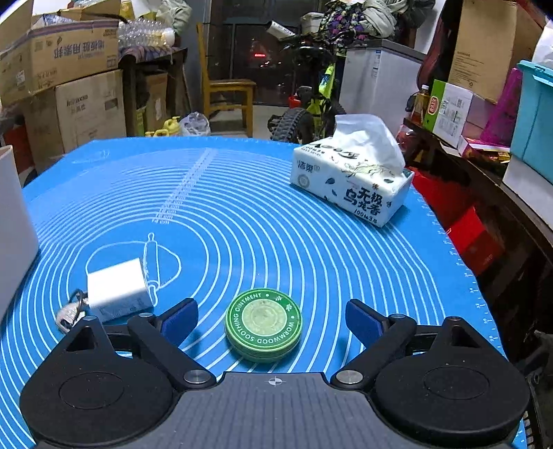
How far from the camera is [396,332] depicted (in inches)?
3.08

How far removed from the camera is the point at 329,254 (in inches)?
9.22

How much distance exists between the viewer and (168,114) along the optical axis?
4.778 ft

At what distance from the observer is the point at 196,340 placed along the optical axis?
0.158 meters

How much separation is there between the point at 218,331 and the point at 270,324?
39 millimetres

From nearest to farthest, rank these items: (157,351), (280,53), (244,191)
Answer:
1. (157,351)
2. (244,191)
3. (280,53)

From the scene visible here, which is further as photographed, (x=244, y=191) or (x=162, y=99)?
(x=162, y=99)

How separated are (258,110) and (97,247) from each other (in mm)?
2723

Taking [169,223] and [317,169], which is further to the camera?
[317,169]

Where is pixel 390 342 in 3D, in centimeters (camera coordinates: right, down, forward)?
(3.7, 3.2, 7.3)

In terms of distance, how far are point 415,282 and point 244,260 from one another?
0.158 meters

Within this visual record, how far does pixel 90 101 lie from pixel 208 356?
1.030 meters

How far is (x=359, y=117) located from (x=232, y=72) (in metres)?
2.891

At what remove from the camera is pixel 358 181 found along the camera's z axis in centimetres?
26.1

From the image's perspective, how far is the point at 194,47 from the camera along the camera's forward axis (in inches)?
57.39

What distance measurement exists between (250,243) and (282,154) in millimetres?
230

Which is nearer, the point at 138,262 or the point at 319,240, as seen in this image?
the point at 138,262

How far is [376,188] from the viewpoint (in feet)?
0.825

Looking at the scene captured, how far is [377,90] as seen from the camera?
3.429 feet

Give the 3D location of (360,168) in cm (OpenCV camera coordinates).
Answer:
(9.4, -8.2, 26.6)

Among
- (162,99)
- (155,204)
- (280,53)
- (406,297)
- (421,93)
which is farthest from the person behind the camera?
(280,53)

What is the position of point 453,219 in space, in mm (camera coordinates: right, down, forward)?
(635, -85, 757)

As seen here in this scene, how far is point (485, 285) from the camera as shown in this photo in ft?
1.687
